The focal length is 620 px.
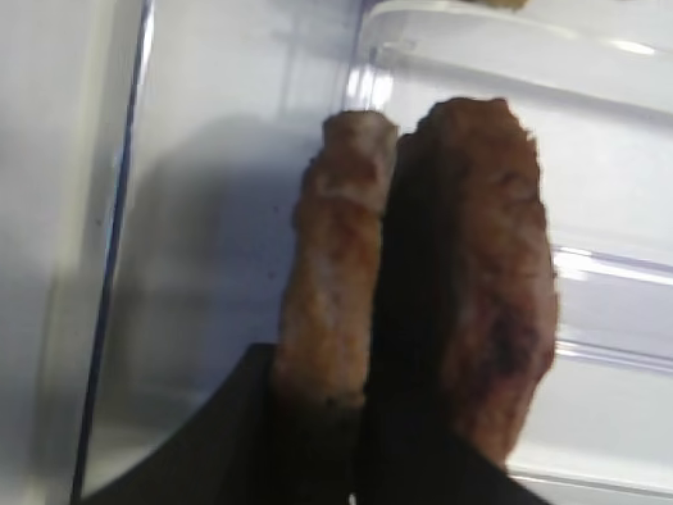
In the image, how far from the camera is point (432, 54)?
7.04 inches

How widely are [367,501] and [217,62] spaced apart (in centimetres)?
12.5

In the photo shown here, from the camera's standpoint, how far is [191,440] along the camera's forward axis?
0.268 feet

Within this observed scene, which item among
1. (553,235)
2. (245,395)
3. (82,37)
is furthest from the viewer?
(553,235)

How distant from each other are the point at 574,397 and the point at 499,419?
120mm

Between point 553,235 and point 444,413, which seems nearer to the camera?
point 444,413

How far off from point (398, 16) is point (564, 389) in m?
0.12

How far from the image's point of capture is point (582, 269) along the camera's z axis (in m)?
0.19

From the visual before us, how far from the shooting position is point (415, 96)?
181mm

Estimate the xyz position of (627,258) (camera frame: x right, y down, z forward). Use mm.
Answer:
(89, 2, 194)

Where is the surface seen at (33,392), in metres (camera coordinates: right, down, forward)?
(-0.089, 0.041, 0.183)

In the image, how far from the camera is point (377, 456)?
8.9 cm

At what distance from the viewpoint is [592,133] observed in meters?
0.19

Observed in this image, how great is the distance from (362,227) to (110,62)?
10.9 centimetres

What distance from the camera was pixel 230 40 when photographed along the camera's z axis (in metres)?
0.17

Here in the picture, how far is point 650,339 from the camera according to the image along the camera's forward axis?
19.9cm

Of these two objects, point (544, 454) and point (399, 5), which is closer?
point (399, 5)

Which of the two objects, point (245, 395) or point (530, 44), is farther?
point (530, 44)

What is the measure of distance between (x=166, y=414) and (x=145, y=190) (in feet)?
0.22

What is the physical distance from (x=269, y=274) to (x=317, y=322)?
0.314 feet

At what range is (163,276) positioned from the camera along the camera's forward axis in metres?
0.18

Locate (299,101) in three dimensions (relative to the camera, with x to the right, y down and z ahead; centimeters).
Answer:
(-1.1, -4.3, 17.8)

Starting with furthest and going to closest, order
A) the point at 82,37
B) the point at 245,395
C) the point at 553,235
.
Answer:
1. the point at 553,235
2. the point at 82,37
3. the point at 245,395
